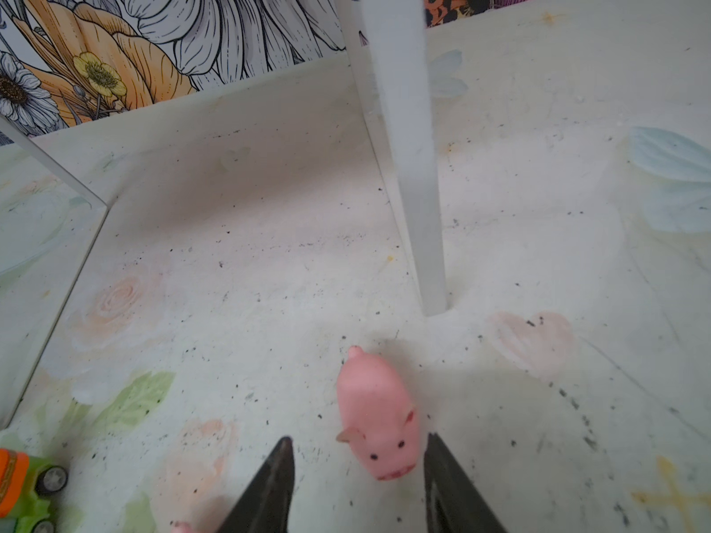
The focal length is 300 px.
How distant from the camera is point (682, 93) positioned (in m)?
0.202

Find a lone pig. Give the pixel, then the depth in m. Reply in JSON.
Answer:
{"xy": [376, 424], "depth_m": 0.114}

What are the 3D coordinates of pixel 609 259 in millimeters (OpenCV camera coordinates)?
(131, -3, 152)

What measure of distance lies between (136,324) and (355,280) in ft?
0.530

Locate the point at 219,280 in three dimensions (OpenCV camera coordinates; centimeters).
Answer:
(-9.8, 1.0, 21.6)

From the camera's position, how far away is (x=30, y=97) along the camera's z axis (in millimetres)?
495

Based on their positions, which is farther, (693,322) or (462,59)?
(462,59)

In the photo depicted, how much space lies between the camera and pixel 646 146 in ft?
0.609

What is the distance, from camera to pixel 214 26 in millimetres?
398

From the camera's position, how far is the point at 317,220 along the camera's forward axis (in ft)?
0.735

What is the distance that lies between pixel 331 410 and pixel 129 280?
20.4 centimetres

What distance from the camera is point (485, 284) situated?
0.530 feet

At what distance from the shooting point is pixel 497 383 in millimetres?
133

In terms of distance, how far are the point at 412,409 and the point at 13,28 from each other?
0.670 meters

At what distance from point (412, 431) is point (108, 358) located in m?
0.209

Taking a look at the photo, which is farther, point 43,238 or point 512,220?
point 43,238

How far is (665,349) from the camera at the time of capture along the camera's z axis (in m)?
0.125

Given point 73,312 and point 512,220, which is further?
point 73,312
